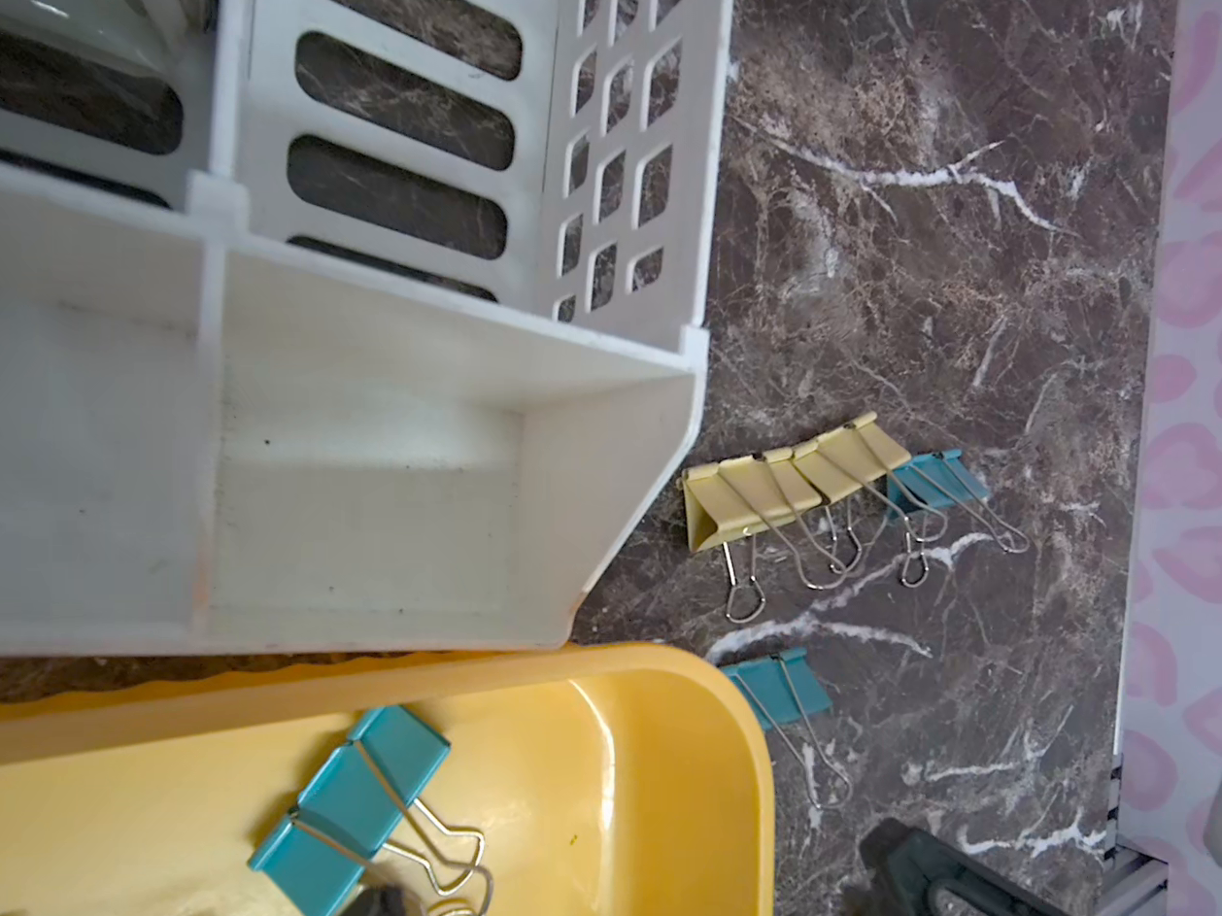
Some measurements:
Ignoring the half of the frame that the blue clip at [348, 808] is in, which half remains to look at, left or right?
right
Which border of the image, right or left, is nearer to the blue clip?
left
